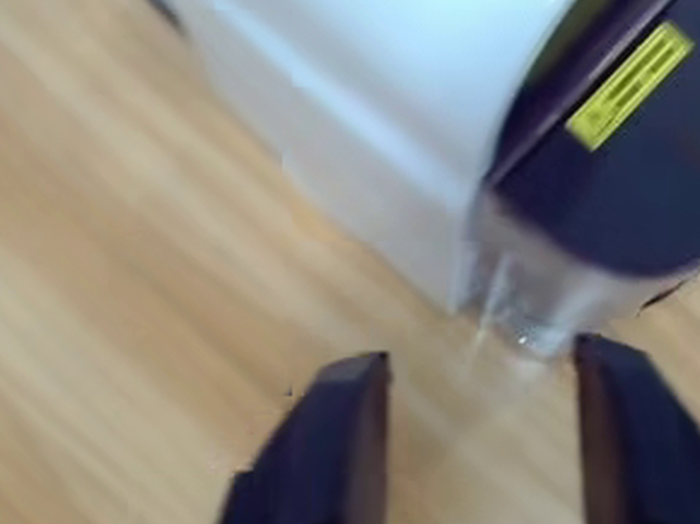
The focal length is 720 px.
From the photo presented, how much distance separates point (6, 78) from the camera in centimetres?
44.8

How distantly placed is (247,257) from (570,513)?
0.218 metres

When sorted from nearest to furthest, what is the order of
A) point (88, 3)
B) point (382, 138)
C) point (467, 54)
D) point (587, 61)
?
point (467, 54) < point (587, 61) < point (382, 138) < point (88, 3)

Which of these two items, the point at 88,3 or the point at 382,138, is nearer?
the point at 382,138

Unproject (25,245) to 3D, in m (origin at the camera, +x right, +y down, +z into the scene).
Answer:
(-0.168, -0.006, 0.416)

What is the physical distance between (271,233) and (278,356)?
6.7 cm

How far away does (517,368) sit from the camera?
0.368 meters

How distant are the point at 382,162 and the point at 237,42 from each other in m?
0.080

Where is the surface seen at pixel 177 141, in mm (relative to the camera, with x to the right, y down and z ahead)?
(-91, -63, 426)

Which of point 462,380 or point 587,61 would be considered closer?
point 587,61

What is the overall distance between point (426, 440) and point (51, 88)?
28.1cm

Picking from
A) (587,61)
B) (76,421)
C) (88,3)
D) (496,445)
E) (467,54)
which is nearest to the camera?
(467,54)

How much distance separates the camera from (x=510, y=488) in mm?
349

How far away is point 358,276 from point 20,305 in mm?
175

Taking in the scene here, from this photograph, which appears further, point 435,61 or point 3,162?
point 3,162

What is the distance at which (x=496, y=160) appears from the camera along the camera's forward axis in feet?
0.729

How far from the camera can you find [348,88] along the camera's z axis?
0.251m

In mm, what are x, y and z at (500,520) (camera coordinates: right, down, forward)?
(75, 130, 344)

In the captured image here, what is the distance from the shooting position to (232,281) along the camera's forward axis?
1.308ft

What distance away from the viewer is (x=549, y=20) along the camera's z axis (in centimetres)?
18.5

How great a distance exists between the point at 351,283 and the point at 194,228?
8.9 centimetres

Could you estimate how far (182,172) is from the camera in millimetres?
421

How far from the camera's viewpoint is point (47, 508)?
1.218ft
